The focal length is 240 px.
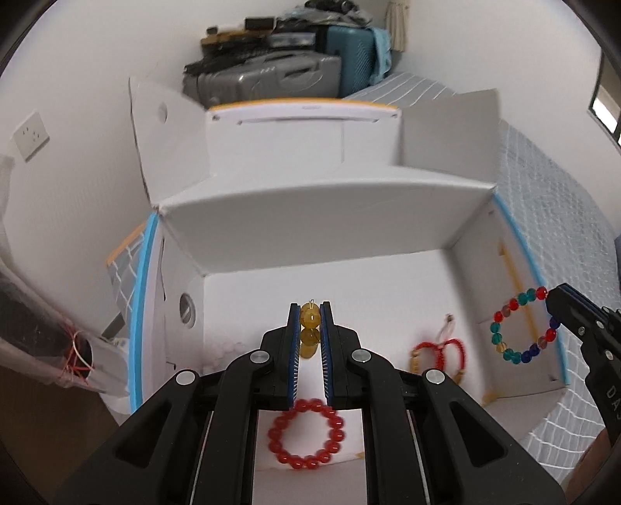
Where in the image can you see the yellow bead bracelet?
(310, 317)

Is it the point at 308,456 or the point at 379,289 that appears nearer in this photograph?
the point at 308,456

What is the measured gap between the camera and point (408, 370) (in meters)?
0.214

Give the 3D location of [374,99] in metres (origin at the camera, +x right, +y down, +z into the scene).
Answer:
(0.218, -0.518, 0.649)

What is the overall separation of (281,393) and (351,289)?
20.8 centimetres

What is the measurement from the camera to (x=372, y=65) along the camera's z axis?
2.303ft

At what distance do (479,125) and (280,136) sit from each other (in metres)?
0.298

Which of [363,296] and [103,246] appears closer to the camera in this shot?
[363,296]

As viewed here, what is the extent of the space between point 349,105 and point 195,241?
332mm

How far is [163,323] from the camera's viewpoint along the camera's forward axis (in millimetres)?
149

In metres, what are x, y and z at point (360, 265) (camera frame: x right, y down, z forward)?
(0.061, 0.012, 0.277)

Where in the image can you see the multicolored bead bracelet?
(521, 326)

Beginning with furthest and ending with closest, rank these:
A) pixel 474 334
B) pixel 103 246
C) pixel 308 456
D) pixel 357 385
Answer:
pixel 103 246, pixel 474 334, pixel 308 456, pixel 357 385

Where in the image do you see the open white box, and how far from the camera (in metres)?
[388,272], 0.275 metres

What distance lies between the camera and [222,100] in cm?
43.2

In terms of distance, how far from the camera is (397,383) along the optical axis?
59 millimetres

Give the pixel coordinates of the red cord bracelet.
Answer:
[438, 351]

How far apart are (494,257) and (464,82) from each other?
3.518ft

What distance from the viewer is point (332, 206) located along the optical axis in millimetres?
196

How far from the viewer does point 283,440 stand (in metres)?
0.176

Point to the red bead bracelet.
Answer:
(306, 434)

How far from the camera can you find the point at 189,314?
0.208 metres
